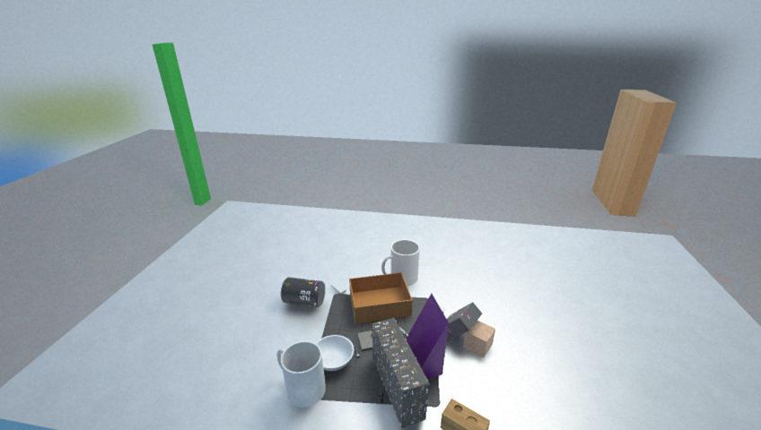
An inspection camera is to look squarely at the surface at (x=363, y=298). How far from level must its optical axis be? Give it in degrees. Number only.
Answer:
90
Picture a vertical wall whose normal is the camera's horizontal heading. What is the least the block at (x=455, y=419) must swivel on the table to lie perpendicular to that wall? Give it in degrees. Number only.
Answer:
54
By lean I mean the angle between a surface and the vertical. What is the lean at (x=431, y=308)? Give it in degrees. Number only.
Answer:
24
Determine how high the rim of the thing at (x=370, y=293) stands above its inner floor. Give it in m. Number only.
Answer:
0.053
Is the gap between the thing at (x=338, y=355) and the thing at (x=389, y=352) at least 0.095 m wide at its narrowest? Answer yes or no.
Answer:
no
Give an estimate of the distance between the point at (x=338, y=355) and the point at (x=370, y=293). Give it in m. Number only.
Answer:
0.242
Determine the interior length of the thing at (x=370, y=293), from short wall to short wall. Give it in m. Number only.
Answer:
0.153
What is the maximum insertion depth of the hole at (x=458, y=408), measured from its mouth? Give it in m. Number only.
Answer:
0.008
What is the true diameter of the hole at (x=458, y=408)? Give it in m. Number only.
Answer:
0.017
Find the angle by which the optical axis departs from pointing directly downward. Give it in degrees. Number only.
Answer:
62
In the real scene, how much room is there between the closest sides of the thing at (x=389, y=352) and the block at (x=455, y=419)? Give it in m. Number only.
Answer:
0.030
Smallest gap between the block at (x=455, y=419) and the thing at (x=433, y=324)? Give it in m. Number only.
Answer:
0.087
